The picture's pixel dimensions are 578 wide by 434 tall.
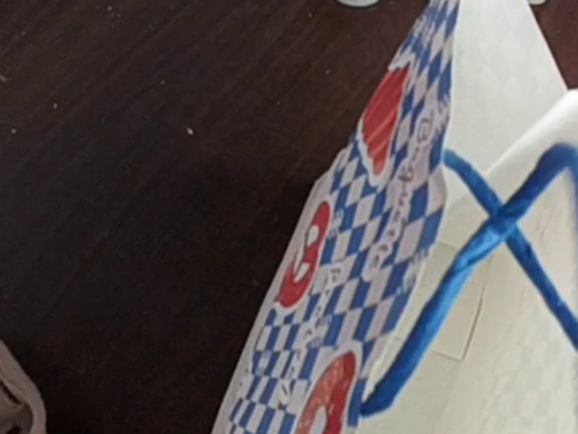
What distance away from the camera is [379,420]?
1.214 ft

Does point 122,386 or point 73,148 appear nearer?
point 122,386

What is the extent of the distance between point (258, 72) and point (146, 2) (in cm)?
13.1

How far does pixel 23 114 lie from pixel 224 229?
0.202 m

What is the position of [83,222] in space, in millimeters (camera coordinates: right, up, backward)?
(-157, -5, -398)

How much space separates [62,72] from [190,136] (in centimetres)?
13.5

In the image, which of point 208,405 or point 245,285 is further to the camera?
point 245,285

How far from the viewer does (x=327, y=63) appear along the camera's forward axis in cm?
46.3

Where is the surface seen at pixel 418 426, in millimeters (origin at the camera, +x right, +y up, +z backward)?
(90, -153, -369)

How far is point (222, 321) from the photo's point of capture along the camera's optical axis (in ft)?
1.261

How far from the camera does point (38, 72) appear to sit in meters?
0.436

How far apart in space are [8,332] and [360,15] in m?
0.405

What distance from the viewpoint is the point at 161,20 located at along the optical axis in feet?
1.519

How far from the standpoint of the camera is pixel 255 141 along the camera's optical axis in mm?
432

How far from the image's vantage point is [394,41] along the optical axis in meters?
0.479

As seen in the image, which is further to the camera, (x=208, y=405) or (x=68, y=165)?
(x=68, y=165)

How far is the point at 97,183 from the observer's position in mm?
409
